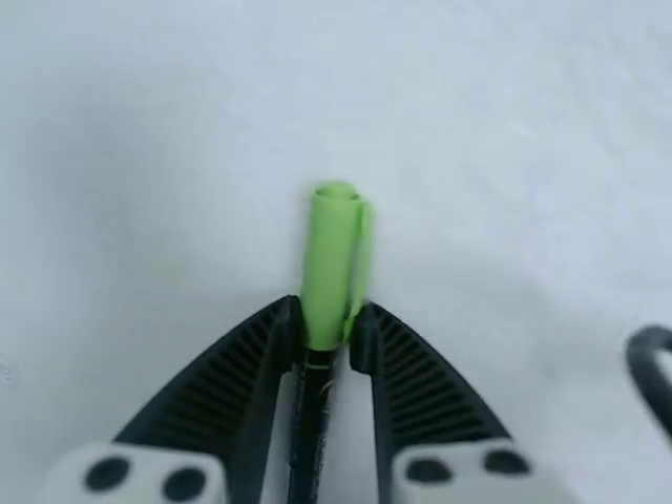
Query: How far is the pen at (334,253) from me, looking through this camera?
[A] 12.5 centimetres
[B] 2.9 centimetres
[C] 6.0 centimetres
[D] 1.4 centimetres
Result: A
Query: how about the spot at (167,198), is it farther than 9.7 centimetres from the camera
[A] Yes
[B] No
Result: A
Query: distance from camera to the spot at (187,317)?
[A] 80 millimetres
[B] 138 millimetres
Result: B
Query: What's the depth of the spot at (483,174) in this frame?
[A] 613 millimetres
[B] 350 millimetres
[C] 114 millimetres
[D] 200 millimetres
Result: C
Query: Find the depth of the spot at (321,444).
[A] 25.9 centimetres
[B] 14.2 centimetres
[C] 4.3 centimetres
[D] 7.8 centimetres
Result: B
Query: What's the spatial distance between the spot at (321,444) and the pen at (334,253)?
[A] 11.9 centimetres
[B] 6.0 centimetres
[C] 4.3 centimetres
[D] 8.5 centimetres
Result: B
